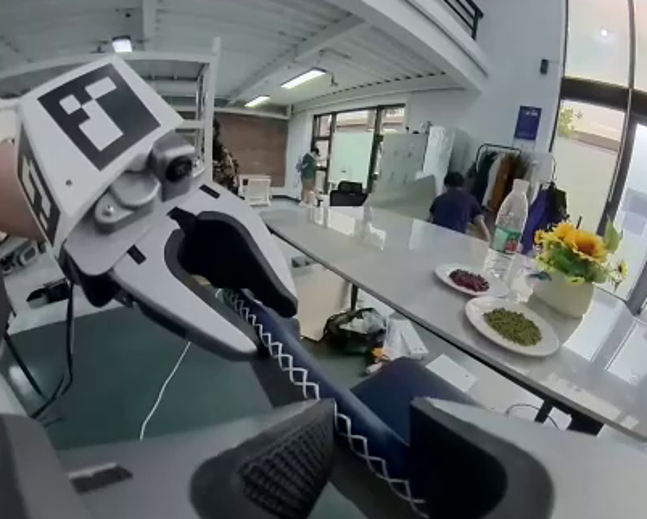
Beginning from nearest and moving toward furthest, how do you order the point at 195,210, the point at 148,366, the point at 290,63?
the point at 195,210
the point at 148,366
the point at 290,63

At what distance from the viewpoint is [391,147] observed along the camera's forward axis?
12.634ft

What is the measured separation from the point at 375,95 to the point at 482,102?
2.280 m

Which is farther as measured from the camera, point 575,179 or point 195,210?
point 575,179

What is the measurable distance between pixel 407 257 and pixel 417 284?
0.152 m

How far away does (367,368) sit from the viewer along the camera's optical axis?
1151mm

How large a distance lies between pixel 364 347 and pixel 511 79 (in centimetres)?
398.6

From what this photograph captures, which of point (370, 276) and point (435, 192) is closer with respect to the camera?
point (370, 276)

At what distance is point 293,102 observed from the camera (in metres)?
6.063

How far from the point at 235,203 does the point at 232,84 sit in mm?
6366

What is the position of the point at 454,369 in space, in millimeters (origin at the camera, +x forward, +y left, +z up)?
(1108, -699, -600)

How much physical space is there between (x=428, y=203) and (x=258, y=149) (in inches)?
193.58

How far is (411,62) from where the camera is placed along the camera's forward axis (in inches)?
120.71

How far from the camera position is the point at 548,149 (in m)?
2.188

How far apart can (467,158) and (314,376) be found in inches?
158.91

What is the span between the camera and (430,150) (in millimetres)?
3252

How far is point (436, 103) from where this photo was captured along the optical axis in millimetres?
3420

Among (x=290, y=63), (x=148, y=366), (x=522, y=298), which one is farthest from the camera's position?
(x=290, y=63)

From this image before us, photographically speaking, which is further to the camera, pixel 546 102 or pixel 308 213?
pixel 546 102

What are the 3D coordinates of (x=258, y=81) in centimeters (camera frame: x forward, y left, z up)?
(419.3, 134.9, 340.4)

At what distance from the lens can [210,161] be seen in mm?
1592

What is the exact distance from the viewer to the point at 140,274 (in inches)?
4.96

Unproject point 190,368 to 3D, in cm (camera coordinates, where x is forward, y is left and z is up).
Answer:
(114.0, 70.3, -54.1)
